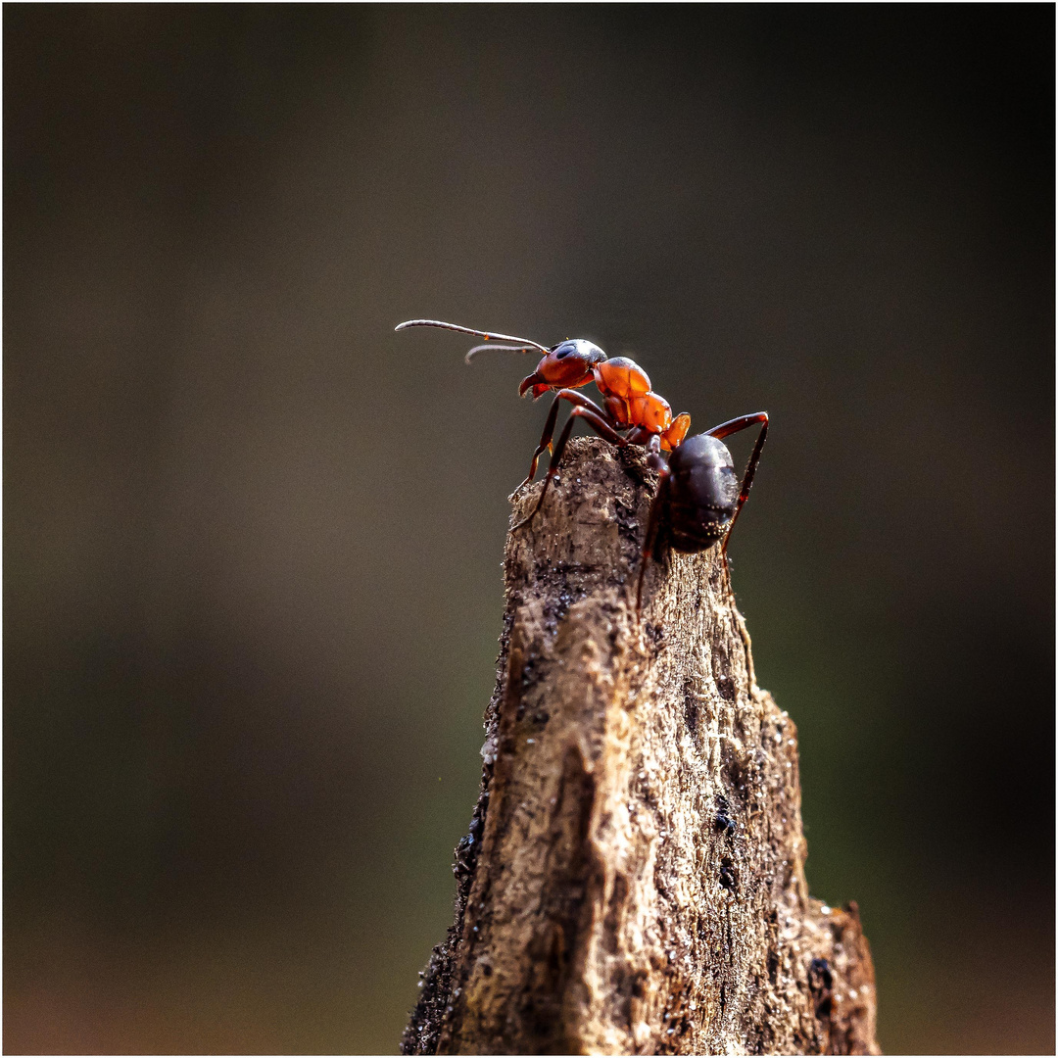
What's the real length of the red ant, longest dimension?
0.5 in
